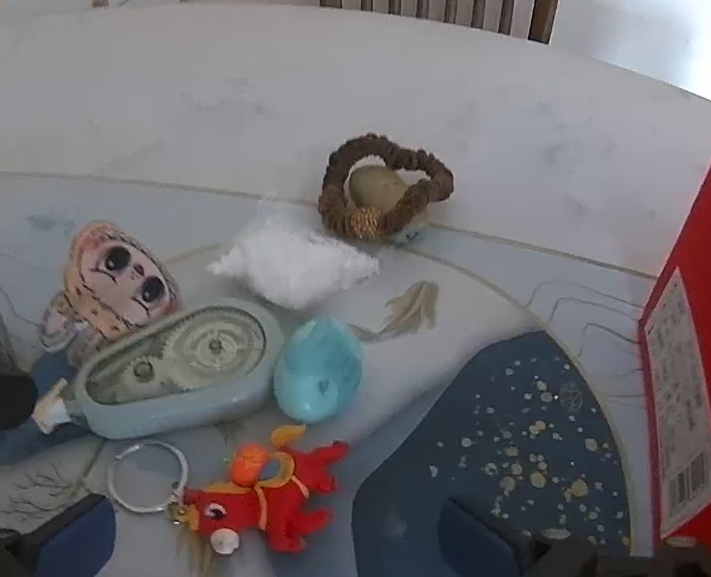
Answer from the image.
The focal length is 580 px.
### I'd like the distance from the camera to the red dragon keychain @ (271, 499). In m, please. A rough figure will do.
0.17 meters

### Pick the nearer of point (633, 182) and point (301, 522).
point (301, 522)

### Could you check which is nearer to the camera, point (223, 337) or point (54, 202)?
point (223, 337)

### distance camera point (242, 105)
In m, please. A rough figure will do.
0.37 meters

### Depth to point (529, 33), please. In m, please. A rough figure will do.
1.01 meters

